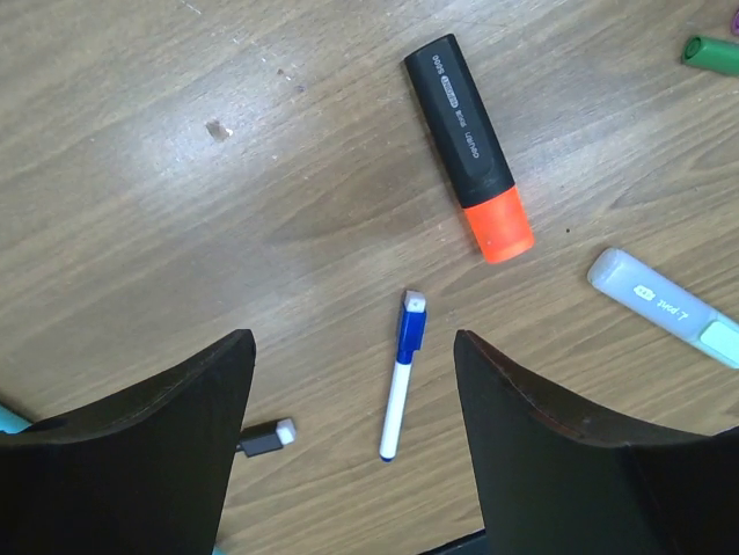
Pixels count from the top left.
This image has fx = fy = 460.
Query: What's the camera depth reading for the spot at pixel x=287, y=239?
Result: 0.230 m
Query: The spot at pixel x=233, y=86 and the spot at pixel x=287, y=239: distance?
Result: 0.074 m
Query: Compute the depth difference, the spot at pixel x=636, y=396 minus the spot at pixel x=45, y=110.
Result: 0.078 m
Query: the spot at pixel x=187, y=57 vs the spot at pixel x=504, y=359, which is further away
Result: the spot at pixel x=187, y=57
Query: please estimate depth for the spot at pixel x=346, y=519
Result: 0.301 m
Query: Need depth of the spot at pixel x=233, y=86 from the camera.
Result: 0.204 m
